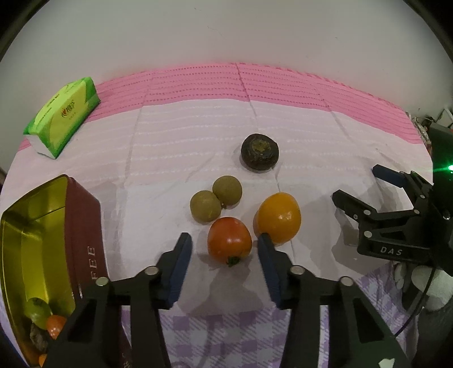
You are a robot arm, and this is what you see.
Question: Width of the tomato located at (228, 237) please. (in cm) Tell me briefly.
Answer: Roughly 3.1 cm.

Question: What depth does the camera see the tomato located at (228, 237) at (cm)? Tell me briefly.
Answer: Somewhere near 11.1 cm.

